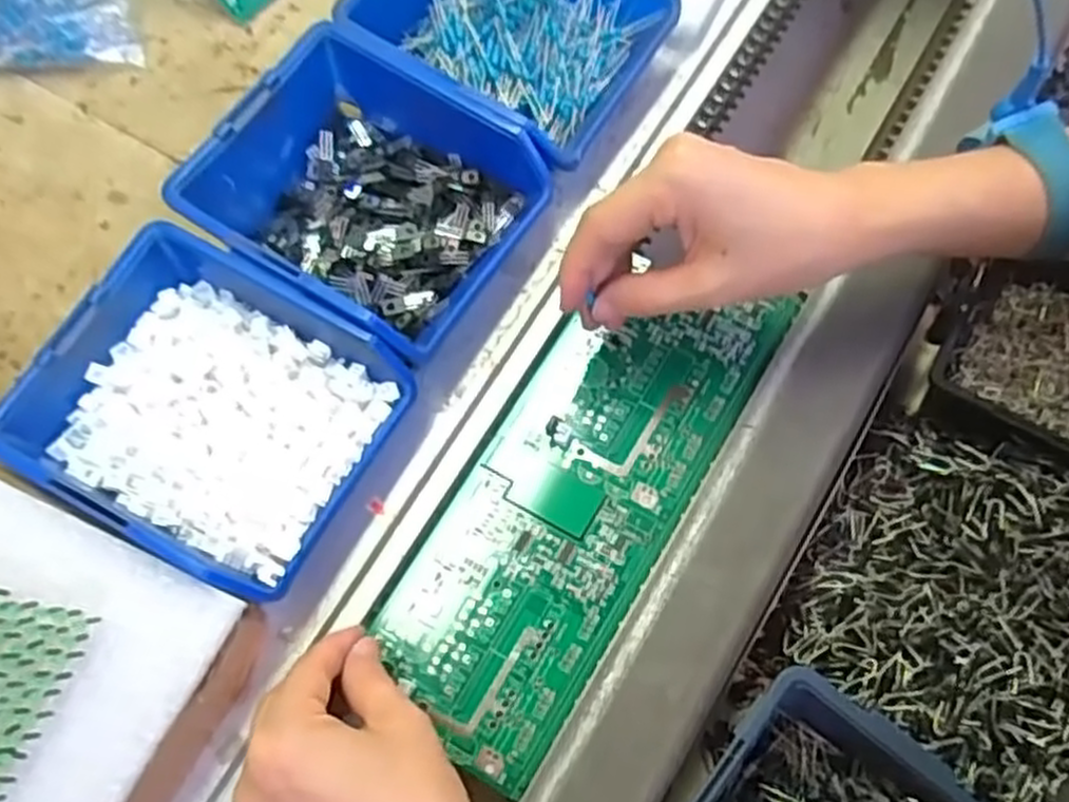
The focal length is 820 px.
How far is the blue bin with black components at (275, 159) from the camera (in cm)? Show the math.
Edge pixels: (240, 102), (500, 269)
Actual span ≈ 14.3 cm
Apparent span = sqrt((500 - 240)^2 + (269 - 102)^2) = 309 px
Distance from the camera = focal length * actual span / apparent span = 820 * 14.3 / 309 = 37.9 cm
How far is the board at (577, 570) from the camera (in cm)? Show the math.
Edge pixels: (796, 298), (501, 795)
Actual span ≈ 26.6 cm
Apparent span = sqrt((796 - 501)^2 + (795 - 298)^2) = 578 px
Distance from the camera = focal length * actual span / apparent span = 820 * 26.6 / 578 = 37.7 cm
